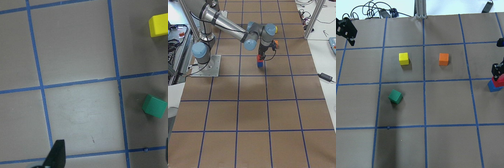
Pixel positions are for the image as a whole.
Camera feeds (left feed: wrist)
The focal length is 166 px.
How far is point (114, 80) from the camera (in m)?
0.51
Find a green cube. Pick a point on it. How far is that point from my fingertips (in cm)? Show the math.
Where the fingertips would meet: at (114, 142), depth ≈ 16.0 cm
Green cube: at (155, 106), depth ≈ 46.2 cm
Forward = object depth - fingertip depth = 46.2 - 16.0 = 30.2 cm
Right of the fingertips ≈ 13.7 cm
Down from the fingertips ≈ 0.7 cm
Distance = sqrt(forward^2 + right^2 + down^2) = sqrt(30.2^2 + 13.7^2 + 0.7^2) = 33.2 cm
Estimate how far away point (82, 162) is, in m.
0.55
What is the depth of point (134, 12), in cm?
48.2
